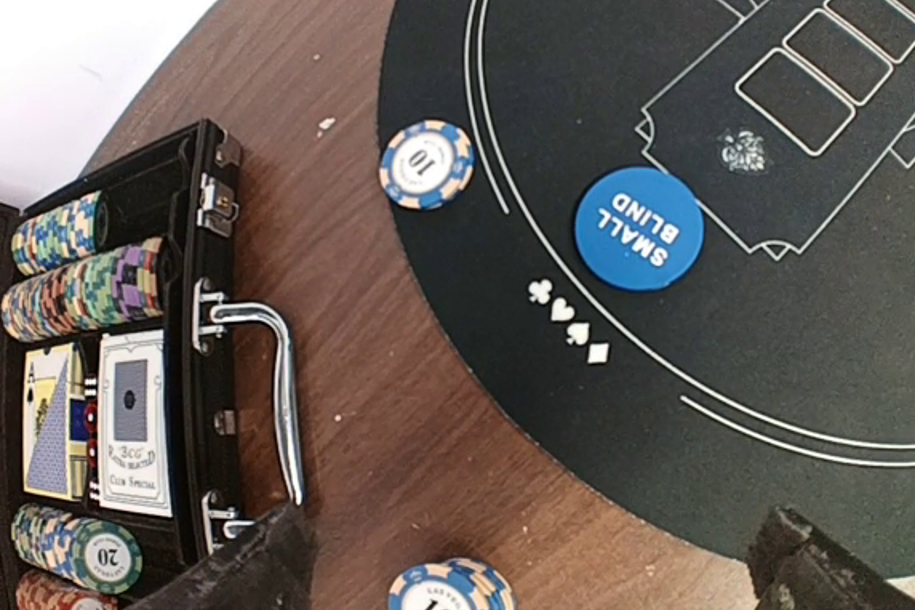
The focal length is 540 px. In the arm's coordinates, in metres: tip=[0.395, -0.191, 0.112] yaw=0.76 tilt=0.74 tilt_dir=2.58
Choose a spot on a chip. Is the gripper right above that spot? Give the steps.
Chip: at (451, 597)
Spot straight below the gripper: (591, 485)
Error right in the image ~ -0.047 m
Error up in the image ~ -0.042 m
Image right, in the arm's axes = (cos(yaw), sin(yaw)) = (cos(0.76), sin(0.76)) = (0.725, 0.689)
Image up, in the arm's axes = (-sin(yaw), cos(yaw)) = (-0.689, 0.725)
Move = error right * image right + error up * image up = -0.047 * (0.725, 0.689) + (-0.042) * (-0.689, 0.725) = (-0.005, -0.063) m
New position = tip + move = (0.395, -0.191) + (-0.005, -0.063) = (0.390, -0.254) m
Length of the move = sqrt((-0.005)**2 + (-0.063)**2) = 0.063 m
Lined up (within 0.02 m)? 0.063 >= 0.02, so no
